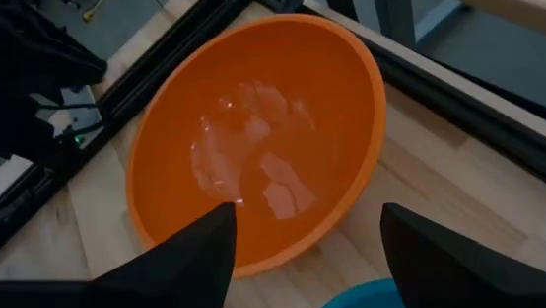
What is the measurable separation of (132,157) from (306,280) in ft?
0.62

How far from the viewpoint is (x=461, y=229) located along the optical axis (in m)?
0.24

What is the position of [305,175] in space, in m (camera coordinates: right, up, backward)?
(0.030, -0.020, -0.304)

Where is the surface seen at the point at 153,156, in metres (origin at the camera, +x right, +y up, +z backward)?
(-0.115, -0.003, -0.308)

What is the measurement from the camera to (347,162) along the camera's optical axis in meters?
0.27

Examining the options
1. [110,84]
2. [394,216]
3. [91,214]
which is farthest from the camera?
[110,84]

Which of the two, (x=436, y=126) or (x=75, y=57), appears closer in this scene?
(x=436, y=126)

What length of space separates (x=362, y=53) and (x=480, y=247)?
18.7 centimetres

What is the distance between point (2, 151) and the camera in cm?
38.5

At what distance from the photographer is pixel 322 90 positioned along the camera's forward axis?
0.29m

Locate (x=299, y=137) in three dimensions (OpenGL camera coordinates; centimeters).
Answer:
(2.6, 1.6, -32.0)

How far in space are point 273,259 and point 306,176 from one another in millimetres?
123

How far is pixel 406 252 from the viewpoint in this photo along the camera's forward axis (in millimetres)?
87

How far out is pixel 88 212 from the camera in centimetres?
45.2

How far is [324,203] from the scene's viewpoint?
277 mm

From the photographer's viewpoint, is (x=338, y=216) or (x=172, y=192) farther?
(x=172, y=192)

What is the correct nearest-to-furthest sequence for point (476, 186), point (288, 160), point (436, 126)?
point (476, 186) → point (436, 126) → point (288, 160)

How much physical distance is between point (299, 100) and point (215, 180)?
0.385ft

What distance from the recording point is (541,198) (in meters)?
0.22

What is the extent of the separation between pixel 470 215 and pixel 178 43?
0.47m

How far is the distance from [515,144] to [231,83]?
254 mm

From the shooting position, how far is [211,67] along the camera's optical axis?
0.32 meters
